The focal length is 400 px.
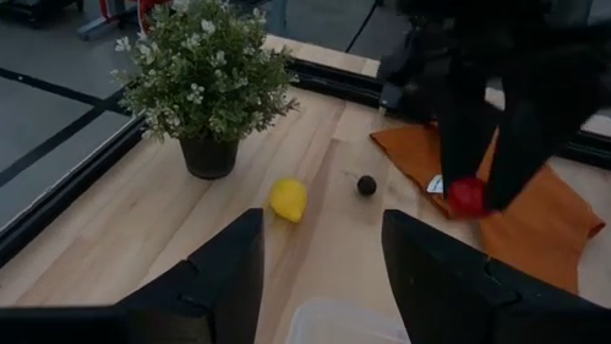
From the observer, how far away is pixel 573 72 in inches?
7.43

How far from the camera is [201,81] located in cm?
39.2

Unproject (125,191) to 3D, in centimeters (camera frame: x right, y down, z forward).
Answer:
(-22.3, 2.4, 48.0)

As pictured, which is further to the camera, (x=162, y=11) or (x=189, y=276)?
(x=162, y=11)

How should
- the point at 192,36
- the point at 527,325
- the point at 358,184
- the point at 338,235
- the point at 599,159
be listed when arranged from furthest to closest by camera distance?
the point at 599,159, the point at 358,184, the point at 338,235, the point at 192,36, the point at 527,325

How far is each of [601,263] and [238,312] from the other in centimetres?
56.8

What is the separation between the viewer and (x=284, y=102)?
0.437m

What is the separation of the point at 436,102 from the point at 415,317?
0.613 feet

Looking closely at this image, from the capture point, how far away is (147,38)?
386mm

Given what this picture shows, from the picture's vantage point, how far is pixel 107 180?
0.490 meters

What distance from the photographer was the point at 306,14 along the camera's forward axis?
3.459 metres

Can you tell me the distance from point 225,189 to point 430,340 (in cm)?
44.4

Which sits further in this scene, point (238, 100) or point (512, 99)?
point (238, 100)

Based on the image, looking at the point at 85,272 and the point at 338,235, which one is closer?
the point at 85,272

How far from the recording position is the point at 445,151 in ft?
0.791

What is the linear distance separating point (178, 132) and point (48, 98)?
6.953ft

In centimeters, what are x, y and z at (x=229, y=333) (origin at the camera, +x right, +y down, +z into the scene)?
(-1.3, 2.8, 6.8)

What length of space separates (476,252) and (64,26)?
3.325 m

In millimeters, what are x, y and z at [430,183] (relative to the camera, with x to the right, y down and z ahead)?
(167, 15, 540)

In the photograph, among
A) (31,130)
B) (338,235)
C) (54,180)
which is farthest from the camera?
(31,130)

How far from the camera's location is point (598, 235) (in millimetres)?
530

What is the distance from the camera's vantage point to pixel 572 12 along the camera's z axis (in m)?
0.194

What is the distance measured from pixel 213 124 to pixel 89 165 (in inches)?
8.54
